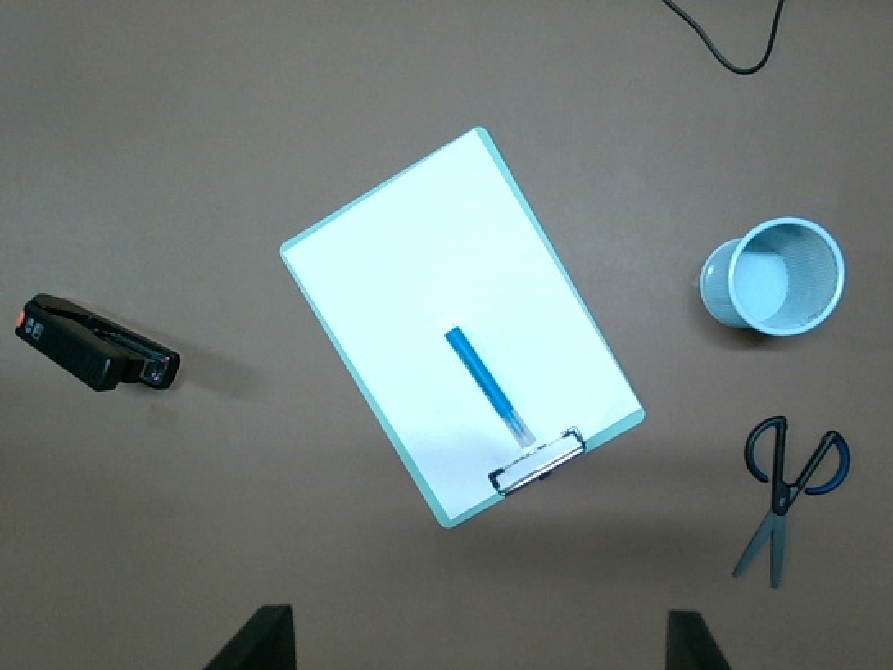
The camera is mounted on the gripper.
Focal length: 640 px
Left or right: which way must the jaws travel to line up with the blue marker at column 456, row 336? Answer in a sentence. With respect to the fingers, the blue marker at column 456, row 336 is located on the left.
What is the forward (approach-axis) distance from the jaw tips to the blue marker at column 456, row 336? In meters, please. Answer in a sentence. Only counting the approach direction, the blue marker at column 456, row 336 is forward of the fingertip plane by 0.425m.
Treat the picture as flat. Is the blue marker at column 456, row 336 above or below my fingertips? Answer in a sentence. In the picture, the blue marker at column 456, row 336 is above the fingertips.
